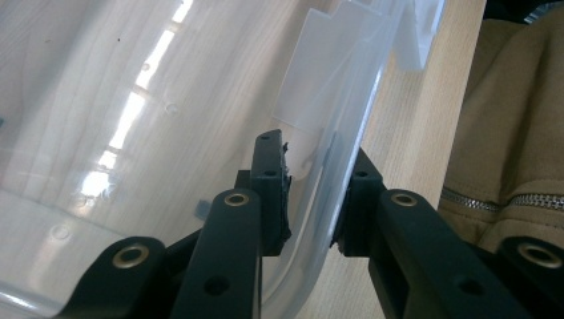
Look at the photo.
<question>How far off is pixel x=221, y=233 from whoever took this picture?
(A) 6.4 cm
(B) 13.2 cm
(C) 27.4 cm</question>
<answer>(A)</answer>
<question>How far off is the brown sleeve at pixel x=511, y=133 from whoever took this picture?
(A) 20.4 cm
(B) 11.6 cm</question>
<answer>(A)</answer>
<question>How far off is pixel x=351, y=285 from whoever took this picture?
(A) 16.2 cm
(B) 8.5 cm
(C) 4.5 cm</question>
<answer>(A)</answer>
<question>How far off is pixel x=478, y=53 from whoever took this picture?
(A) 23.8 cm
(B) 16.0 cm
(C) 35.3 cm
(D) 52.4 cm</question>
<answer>(A)</answer>
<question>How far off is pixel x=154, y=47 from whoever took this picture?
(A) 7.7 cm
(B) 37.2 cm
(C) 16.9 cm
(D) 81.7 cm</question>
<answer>(C)</answer>
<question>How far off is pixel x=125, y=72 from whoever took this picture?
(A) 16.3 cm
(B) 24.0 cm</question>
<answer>(A)</answer>
